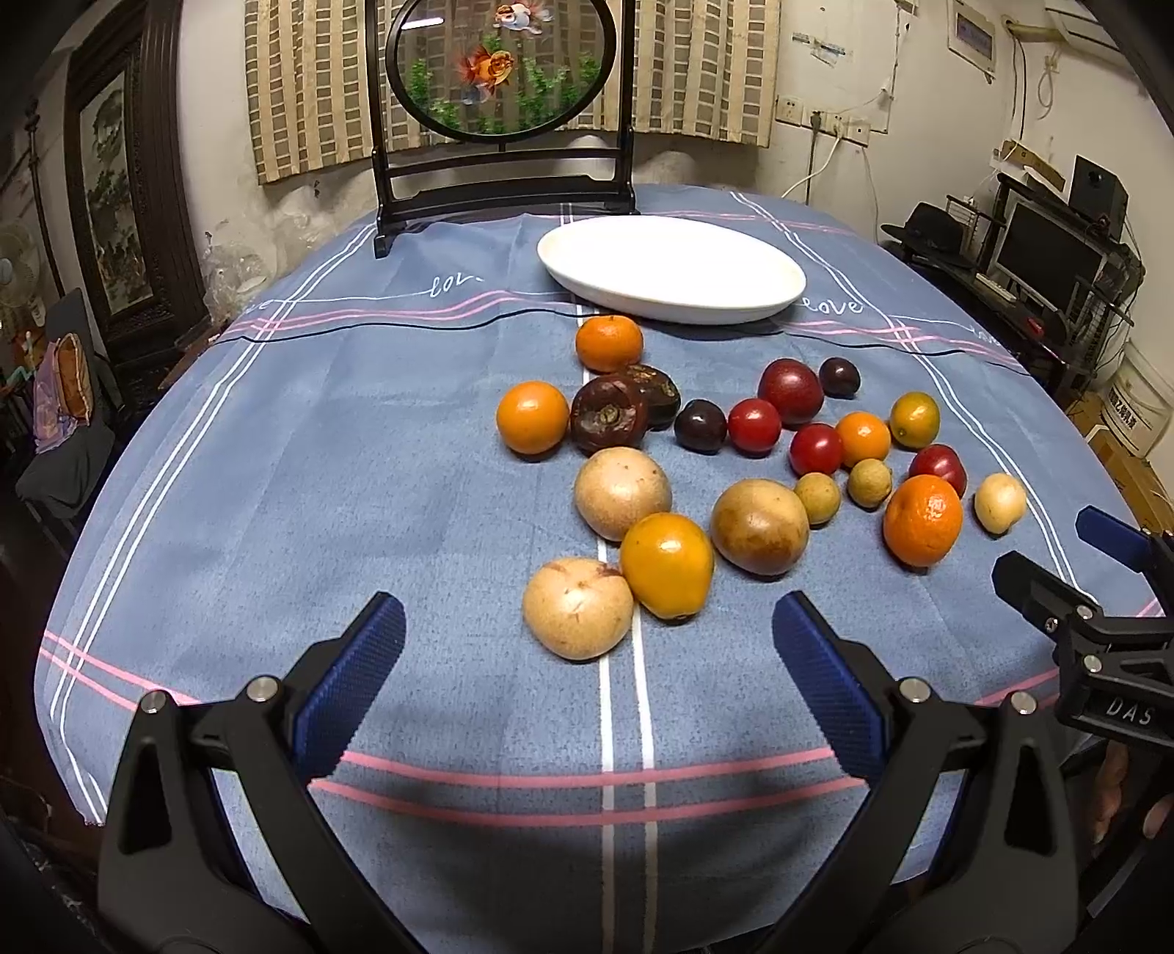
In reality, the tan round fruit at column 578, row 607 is 1.5 inches wide.
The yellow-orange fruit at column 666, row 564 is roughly 1.4 inches across.
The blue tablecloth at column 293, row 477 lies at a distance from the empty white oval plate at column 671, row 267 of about 15.2 inches.
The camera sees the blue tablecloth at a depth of 8.8 inches.
